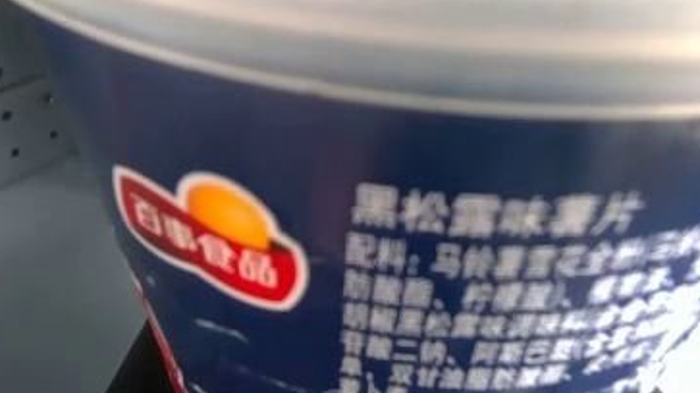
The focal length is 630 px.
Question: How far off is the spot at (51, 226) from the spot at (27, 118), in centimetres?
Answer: 6.1 cm.

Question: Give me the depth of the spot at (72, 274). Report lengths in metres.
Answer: 0.293 m.

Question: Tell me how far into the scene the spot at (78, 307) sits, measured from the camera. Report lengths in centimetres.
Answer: 27.8 cm.

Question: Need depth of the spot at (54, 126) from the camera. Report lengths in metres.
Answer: 0.346 m.

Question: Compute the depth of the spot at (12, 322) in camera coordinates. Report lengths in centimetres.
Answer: 26.3 cm.

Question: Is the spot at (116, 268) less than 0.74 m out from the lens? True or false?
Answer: True.

